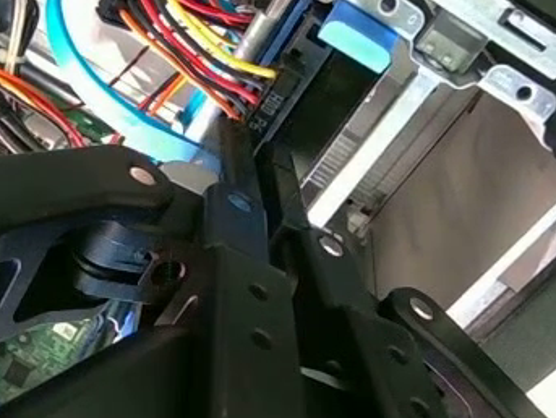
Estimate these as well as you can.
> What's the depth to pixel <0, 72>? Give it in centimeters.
22.1
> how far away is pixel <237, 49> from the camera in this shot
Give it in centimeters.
15.7
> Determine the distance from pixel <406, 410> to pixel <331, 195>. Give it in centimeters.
8.6
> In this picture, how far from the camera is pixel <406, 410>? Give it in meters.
0.087
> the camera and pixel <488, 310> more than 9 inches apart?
No
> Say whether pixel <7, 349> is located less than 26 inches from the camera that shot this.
Yes
